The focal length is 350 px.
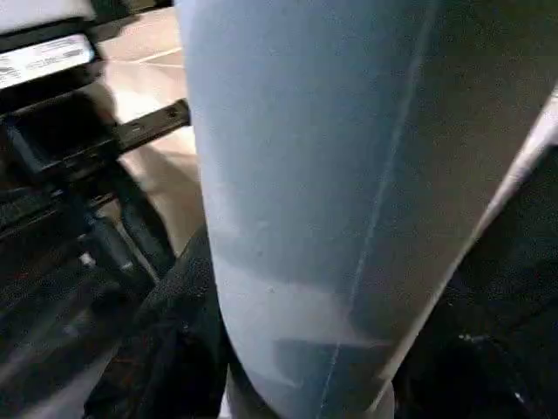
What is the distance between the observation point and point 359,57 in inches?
1.48

